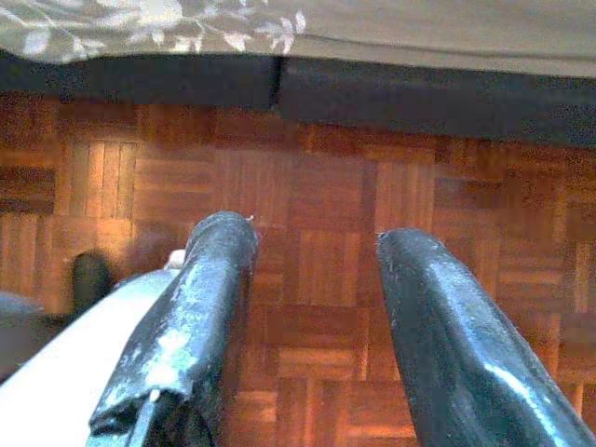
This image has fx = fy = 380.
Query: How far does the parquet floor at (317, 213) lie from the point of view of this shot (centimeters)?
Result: ~70.5 cm.
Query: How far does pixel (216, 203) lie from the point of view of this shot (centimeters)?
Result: ~68.8 cm.
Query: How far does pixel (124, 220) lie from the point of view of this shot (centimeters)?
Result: ~67.4 cm.
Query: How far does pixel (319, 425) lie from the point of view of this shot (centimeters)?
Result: ~73.2 cm.
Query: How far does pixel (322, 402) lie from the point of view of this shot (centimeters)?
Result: ~72.8 cm.
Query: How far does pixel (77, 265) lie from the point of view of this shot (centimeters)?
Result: ~65.6 cm.
